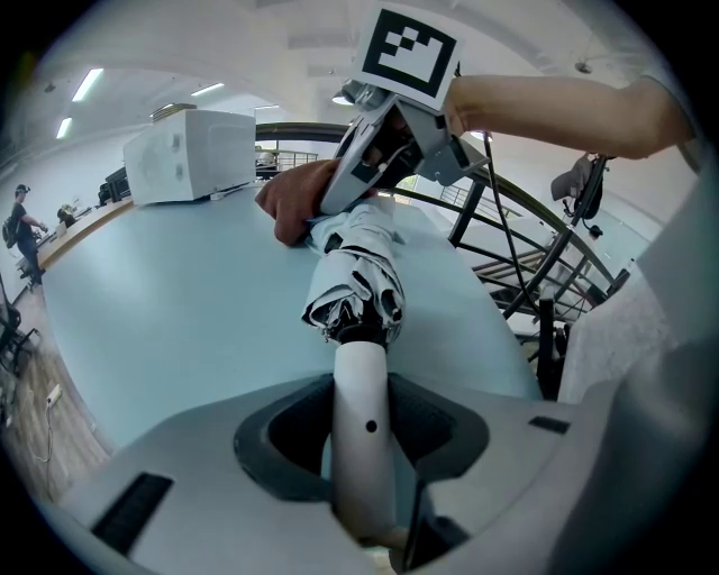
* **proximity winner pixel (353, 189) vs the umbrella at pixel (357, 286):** the umbrella at pixel (357, 286)
